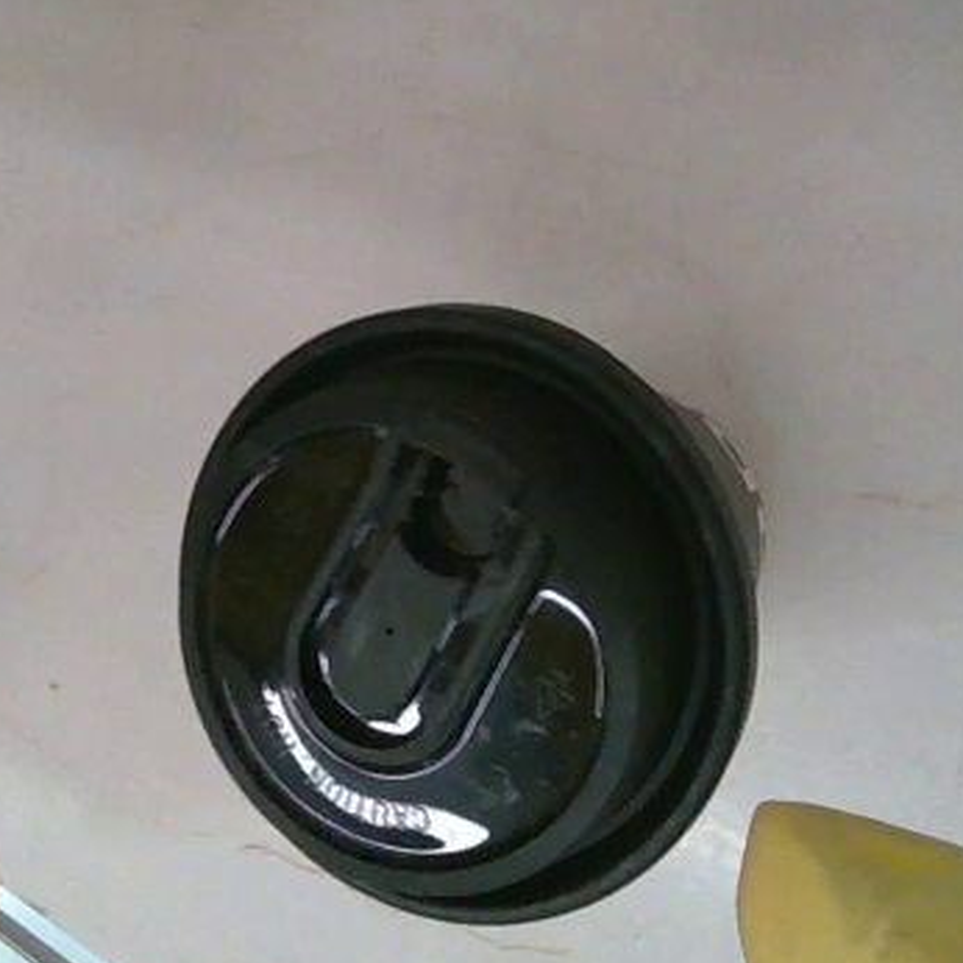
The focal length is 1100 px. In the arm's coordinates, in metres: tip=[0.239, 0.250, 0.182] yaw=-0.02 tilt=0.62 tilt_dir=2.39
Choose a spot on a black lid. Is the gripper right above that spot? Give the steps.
Black lid: at (471, 552)
Spot straight below the gripper: (551, 708)
Offset right in the picture ≈ -0.011 m
Offset up in the picture ≈ 0.020 m
Picture right, in the arm's axes = (cos(yaw), sin(yaw)) = (cos(-0.02), sin(-0.02)) = (1.000, -0.020)
Picture up, in the arm's axes = (-sin(yaw), cos(yaw)) = (0.020, 1.000)
Move = offset right × picture right + offset up × picture up = -0.011 × (1.000, -0.020) + 0.020 × (0.020, 1.000) = (-0.011, 0.020) m
Goal = tip + move = (0.239, 0.250) + (-0.011, 0.020) = (0.228, 0.270) m
Distance to move = √((-0.011)² + 0.020²) = 0.023 m
Lined up (within 0.02 m)? 0.023 ≥ 0.02, so no
